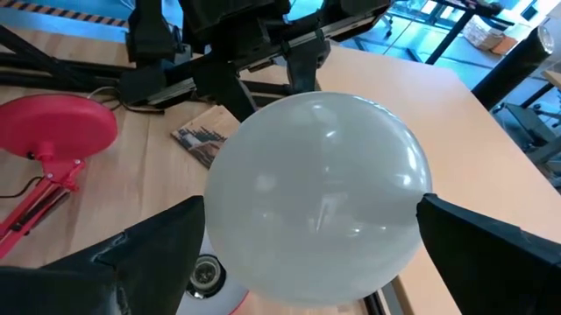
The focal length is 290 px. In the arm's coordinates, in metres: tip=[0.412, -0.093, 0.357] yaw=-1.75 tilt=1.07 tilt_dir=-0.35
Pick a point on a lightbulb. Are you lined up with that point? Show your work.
Lightbulb: at (312, 227)
Where the gripper would land if lowered straight down: (314, 207)
Error right in the picture ≈ 0.001 m
Error up in the picture ≈ -0.006 m
Picture right, in the arm's axes = (cos(yaw), sin(yaw)) = (cos(-1.75), sin(-1.75)) = (-0.178, -0.984)
Picture up, in the arm's axes = (-sin(yaw), cos(yaw)) = (0.984, -0.178)
Move = error right · picture right + error up · picture up = 0.001 · (-0.178, -0.984) + (-0.006) · (0.984, -0.178) = (-0.006, 0.000) m
New position = tip + move = (0.412, -0.093) + (-0.006, 0.000) = (0.406, -0.093) m
Distance to move = √((-0.006)² + 0.000²) = 0.006 m
Lined up (within 0.02 m)? 0.006 < 0.02, so yes
